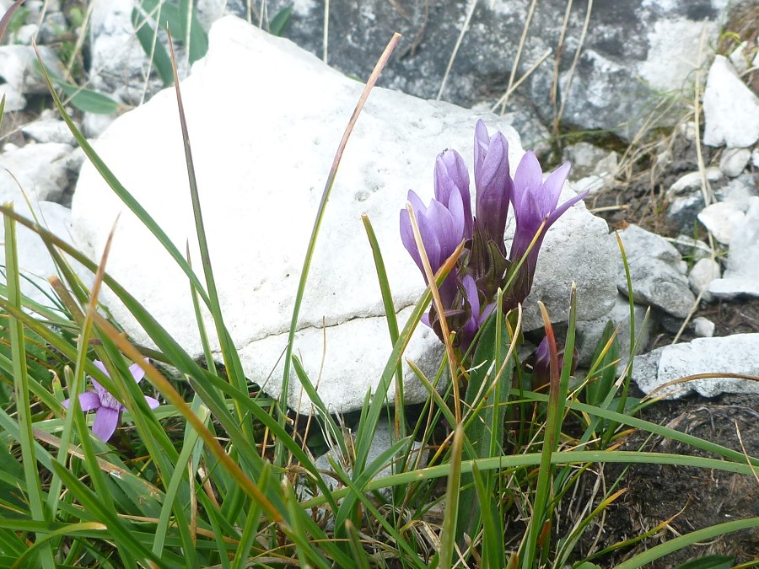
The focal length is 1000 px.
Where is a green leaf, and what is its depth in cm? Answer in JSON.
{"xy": [486, 414], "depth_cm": 25.4}
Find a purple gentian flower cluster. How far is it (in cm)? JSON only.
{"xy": [483, 228], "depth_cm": 26.0}
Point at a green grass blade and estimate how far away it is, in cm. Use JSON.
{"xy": [318, 226], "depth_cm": 25.6}
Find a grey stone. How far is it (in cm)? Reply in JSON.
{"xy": [283, 211], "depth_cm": 31.8}
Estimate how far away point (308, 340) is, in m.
0.30
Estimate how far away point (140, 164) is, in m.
0.35
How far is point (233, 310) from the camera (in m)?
0.30
